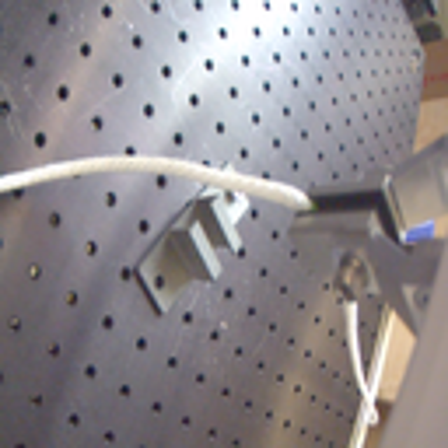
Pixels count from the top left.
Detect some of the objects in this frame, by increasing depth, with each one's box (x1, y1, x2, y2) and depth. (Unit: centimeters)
- gray metal bracket: [136, 189, 248, 312], 22.4 cm
- cardboard box: [424, 38, 448, 102], 98.9 cm

